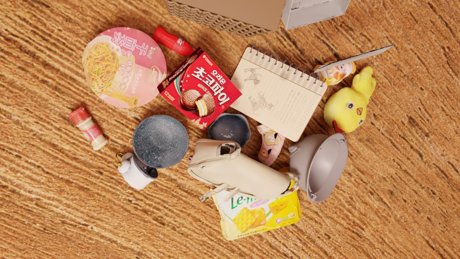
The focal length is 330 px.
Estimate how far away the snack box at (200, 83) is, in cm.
77.4
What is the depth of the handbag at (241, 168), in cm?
77.8
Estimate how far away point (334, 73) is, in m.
0.834
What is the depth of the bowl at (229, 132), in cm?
85.8
